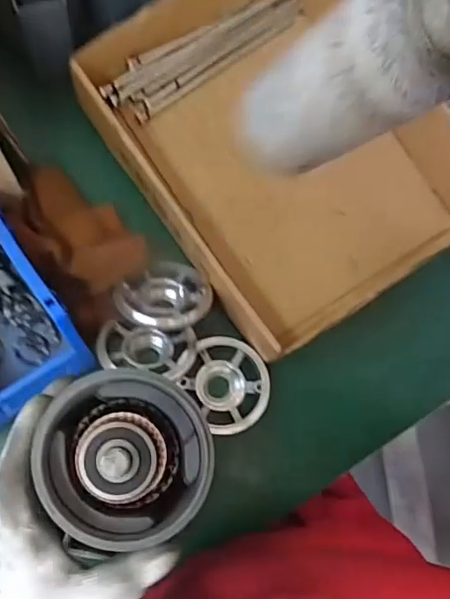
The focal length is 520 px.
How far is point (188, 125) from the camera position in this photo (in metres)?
0.493

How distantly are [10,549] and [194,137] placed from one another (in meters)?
0.379

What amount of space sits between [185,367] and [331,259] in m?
0.171

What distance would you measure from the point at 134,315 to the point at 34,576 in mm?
223

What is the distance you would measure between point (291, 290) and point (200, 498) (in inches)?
10.90

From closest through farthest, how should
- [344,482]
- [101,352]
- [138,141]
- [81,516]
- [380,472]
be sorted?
[81,516]
[101,352]
[138,141]
[344,482]
[380,472]

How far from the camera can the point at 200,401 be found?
1.406ft

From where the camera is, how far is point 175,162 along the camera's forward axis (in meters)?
0.489

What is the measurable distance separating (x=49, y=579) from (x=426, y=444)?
1.311 meters

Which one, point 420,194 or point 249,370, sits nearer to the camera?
point 249,370

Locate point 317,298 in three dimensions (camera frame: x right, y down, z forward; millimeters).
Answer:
(81, 2, 475)

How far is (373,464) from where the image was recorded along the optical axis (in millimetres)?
1046

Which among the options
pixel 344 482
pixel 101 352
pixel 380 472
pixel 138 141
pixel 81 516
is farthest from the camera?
pixel 380 472

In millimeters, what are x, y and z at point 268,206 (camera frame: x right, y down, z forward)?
(37, -80, 483)

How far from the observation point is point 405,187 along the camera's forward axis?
1.682 ft

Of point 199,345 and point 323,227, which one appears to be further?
point 323,227

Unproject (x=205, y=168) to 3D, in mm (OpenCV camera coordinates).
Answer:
(-19, -114, 490)

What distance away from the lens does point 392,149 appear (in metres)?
0.513

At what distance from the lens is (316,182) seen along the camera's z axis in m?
0.487

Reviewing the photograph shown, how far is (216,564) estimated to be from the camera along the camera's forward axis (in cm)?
35.9

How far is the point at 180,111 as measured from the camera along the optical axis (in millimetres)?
493

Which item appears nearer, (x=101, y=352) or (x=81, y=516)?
(x=81, y=516)

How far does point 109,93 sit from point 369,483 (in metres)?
0.872
